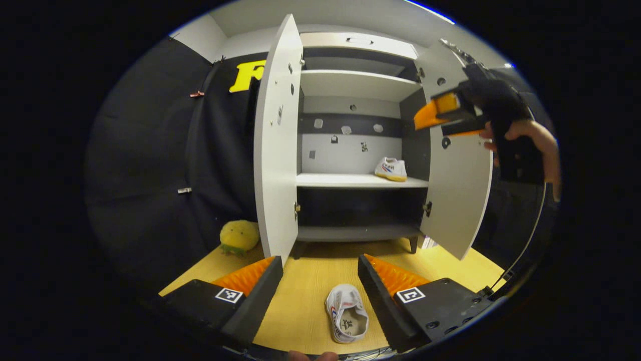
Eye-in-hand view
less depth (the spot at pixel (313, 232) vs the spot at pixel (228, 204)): spot at pixel (313, 232)
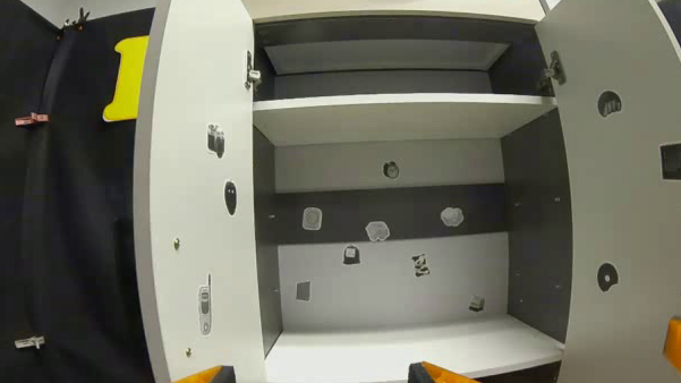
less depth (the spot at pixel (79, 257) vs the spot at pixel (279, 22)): spot at pixel (279, 22)
